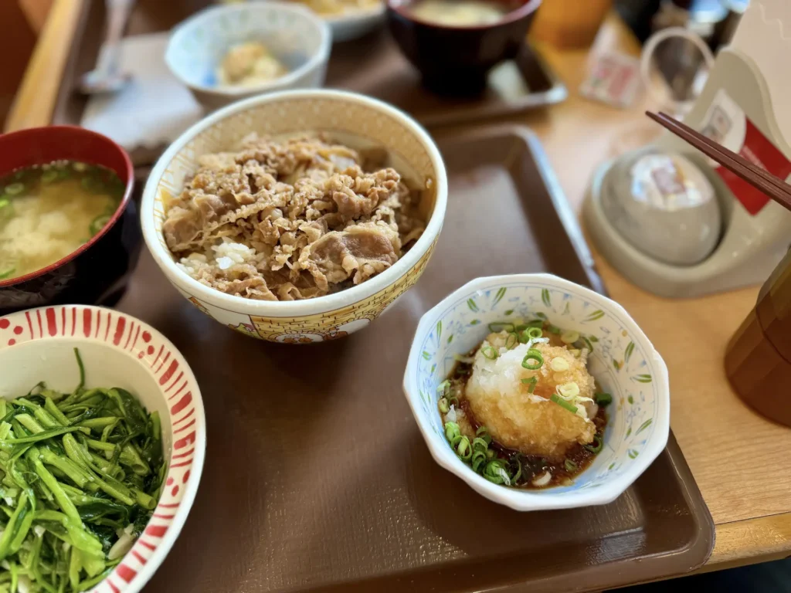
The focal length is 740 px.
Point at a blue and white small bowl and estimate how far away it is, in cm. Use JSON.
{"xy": [605, 364], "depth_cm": 34.2}
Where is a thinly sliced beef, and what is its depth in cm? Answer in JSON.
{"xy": [291, 220], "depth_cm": 35.1}
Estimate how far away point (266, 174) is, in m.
0.37
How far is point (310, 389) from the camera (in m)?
0.37
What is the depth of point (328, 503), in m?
0.33
